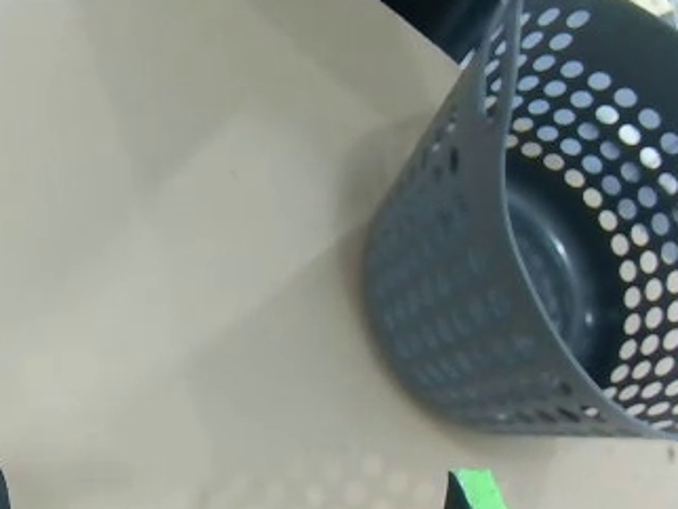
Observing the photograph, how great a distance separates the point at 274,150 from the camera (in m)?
0.51

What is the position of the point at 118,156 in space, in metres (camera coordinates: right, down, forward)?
(-0.140, -0.064, 0.473)

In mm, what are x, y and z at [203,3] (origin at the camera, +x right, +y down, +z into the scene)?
(-96, -185, 533)

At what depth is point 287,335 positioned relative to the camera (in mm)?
476

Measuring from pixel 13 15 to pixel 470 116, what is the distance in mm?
331

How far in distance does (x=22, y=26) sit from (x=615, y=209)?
43.6 centimetres

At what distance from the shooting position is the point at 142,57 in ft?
1.64

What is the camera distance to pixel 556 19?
15.72 inches

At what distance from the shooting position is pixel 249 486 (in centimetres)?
43.8

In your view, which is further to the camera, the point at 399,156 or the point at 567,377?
the point at 399,156

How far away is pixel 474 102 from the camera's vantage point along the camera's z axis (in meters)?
0.33

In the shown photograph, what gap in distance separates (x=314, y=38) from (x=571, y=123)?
0.20m

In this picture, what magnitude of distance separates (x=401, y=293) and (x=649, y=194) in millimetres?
205

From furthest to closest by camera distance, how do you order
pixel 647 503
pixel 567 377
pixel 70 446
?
pixel 647 503 > pixel 70 446 > pixel 567 377

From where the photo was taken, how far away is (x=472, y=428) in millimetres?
492

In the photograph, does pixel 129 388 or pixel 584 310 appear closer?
pixel 129 388

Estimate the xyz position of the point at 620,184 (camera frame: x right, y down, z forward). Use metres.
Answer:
(0.198, -0.049, 0.511)

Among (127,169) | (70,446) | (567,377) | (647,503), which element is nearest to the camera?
(567,377)

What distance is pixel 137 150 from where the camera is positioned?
18.85 inches

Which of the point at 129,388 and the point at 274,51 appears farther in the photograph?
the point at 274,51

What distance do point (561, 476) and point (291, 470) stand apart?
20.2cm

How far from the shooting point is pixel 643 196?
1.650ft

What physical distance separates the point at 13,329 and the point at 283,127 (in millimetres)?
227
